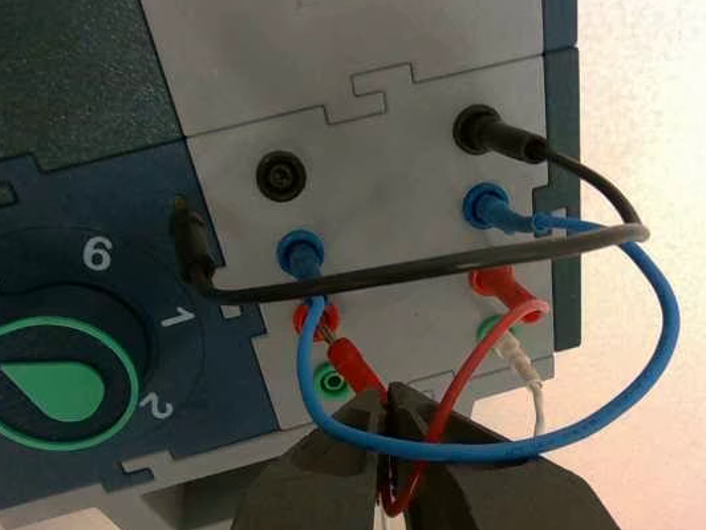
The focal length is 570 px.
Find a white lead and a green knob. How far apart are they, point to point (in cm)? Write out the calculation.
White lead: pixel (523, 365), depth ≈ 17.6 cm
Green knob: pixel (45, 385), depth ≈ 14.5 cm
Gap across the image ≈ 13.2 cm
Depth gap = 17.6 − 14.5 = 3.1 cm
Straight-line distance = √(gap across the image² + depth gap²) = √(13.2² + 3.1²) = 13.6 cm
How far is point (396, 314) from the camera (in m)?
0.178
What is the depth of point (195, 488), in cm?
21.8
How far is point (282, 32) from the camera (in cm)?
13.8
